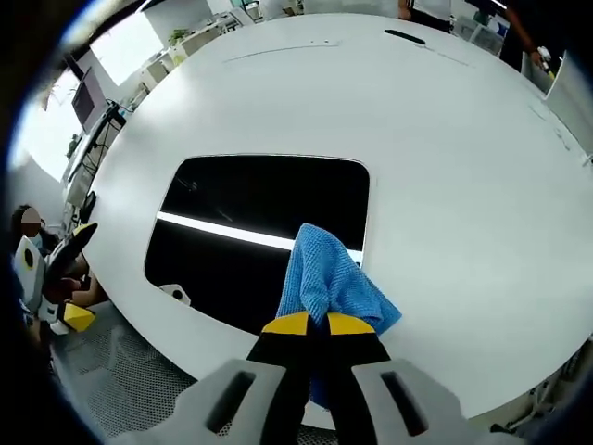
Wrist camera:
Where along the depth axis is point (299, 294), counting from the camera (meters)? Its depth is about 0.115 meters.
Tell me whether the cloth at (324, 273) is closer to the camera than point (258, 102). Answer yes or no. yes
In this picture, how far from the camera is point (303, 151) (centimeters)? It's 18.1 centimeters away.
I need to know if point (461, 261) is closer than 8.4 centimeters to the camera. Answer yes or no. no
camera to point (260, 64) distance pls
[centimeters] Somewhere near 28.8 centimeters.
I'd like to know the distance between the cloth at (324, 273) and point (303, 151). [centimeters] I get 12.2 centimeters.
